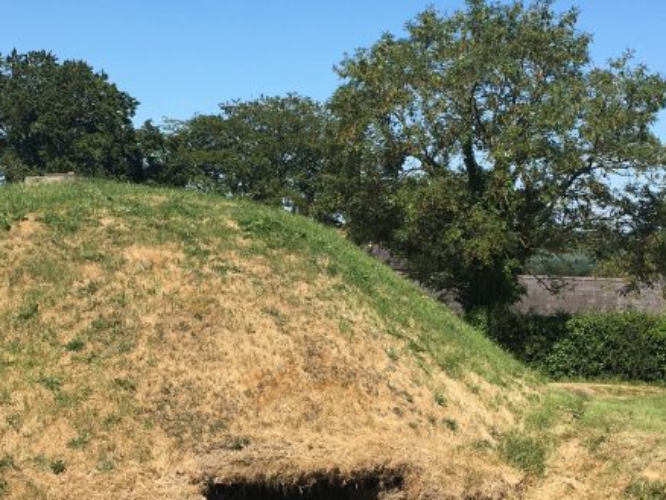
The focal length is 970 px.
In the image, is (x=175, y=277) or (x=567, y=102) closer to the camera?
(x=175, y=277)

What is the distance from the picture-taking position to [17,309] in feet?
66.0

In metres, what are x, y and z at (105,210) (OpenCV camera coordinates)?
(-5.68, -0.99, 23.99)

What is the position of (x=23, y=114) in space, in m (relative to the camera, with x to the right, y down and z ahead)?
(-22.05, -9.64, 68.27)

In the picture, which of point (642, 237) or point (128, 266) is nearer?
point (128, 266)

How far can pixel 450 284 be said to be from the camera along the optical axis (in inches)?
1378

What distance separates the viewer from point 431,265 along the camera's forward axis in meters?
34.0

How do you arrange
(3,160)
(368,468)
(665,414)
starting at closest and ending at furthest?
(368,468) < (665,414) < (3,160)

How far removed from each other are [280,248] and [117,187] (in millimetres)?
5385

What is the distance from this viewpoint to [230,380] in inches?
764

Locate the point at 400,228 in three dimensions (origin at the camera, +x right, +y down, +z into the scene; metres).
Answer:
(2.22, -0.69, 32.84)

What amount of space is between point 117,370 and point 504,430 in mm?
8485

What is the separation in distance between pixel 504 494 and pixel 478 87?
15.8 m

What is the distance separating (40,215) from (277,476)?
30.8 ft

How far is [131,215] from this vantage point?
23880 mm

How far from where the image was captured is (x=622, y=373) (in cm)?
3257

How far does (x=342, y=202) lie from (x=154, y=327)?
14676mm

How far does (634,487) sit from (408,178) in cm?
1546

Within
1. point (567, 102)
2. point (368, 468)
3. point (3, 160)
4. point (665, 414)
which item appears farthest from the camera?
point (3, 160)

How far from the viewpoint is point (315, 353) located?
67.6ft

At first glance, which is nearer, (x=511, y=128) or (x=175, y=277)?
(x=175, y=277)

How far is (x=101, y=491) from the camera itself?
17.0 meters

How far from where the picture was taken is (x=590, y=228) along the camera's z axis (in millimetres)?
33273
